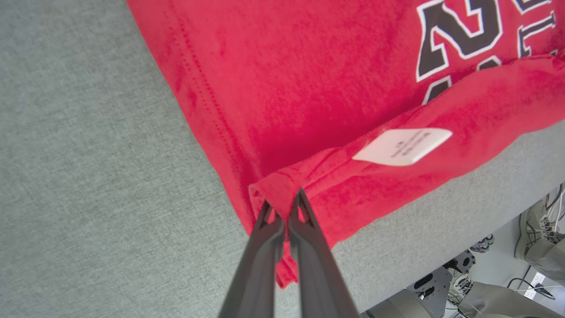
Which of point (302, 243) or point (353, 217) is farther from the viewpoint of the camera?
point (353, 217)

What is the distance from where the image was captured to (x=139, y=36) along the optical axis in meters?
0.10

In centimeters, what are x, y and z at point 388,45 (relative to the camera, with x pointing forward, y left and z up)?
(13.0, -5.9, 6.4)

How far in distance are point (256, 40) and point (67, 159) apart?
0.10m

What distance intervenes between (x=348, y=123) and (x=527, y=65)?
144 millimetres

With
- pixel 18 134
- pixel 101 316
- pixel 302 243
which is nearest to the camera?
pixel 302 243

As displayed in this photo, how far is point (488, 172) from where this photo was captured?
0.18 m

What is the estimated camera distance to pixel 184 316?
0.14 m

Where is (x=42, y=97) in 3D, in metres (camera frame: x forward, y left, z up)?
(0.096, 0.105, 0.027)

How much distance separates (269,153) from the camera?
12.4cm

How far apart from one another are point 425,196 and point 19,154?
0.23m

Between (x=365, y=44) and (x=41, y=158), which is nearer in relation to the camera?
(x=41, y=158)

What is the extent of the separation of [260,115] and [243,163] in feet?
0.09

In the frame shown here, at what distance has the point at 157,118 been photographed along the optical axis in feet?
0.36

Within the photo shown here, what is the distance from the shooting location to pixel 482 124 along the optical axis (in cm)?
15.2

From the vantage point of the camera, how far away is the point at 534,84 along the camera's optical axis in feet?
0.53

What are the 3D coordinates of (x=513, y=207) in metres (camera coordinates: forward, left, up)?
(0.202, -0.204, -0.043)

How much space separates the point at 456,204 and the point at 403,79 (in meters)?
0.11

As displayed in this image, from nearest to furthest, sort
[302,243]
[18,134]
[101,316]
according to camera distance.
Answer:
[302,243] < [18,134] < [101,316]

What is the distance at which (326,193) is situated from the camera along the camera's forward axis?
0.13m

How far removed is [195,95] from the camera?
10.8 cm

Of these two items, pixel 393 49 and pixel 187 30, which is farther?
pixel 393 49

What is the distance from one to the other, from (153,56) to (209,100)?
30mm
